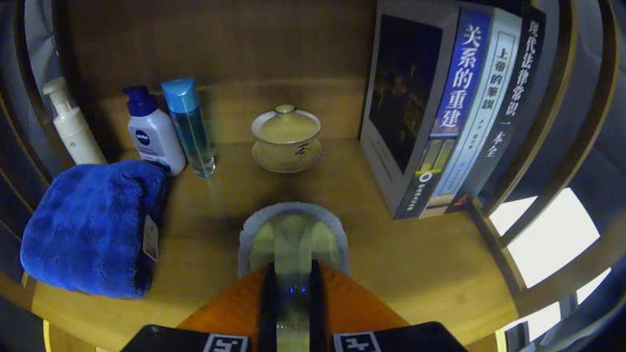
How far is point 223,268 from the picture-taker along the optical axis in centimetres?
21.9

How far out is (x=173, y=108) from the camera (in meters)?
0.26

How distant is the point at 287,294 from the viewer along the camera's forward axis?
0.12m

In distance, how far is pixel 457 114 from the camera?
0.17 meters

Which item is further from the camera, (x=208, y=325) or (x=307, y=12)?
(x=307, y=12)

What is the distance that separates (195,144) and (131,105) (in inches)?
4.09

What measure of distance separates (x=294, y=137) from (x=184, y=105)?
0.462ft

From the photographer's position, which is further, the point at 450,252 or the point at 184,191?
the point at 184,191

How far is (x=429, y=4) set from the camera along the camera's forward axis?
13.3 centimetres

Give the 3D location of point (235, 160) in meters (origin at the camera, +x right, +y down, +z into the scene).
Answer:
(-0.107, -0.023, 0.344)

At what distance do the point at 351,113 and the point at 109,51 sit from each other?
40.0cm

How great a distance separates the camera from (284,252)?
144mm

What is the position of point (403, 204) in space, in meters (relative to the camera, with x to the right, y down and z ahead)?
(0.093, 0.035, 0.251)

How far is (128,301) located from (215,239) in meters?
0.13

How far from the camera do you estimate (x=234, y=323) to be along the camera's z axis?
0.264 feet

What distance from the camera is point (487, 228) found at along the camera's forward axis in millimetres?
230

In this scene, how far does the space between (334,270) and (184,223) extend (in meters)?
0.20

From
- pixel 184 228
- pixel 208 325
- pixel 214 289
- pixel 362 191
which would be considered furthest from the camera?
pixel 362 191

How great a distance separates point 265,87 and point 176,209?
0.23 metres

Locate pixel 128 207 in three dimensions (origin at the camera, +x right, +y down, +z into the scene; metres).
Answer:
(-0.179, 0.040, 0.203)

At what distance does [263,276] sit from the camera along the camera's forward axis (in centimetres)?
12.6

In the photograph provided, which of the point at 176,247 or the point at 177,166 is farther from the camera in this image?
the point at 177,166

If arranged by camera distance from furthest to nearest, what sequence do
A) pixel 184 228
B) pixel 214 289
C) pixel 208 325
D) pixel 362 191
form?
1. pixel 362 191
2. pixel 184 228
3. pixel 214 289
4. pixel 208 325
